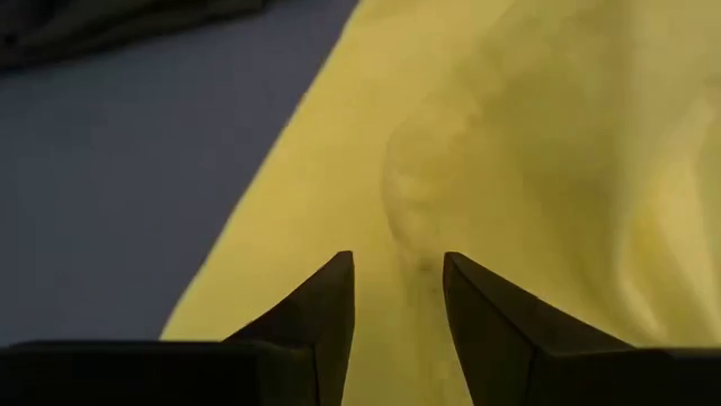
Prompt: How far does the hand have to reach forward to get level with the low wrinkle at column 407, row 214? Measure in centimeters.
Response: 3.5cm

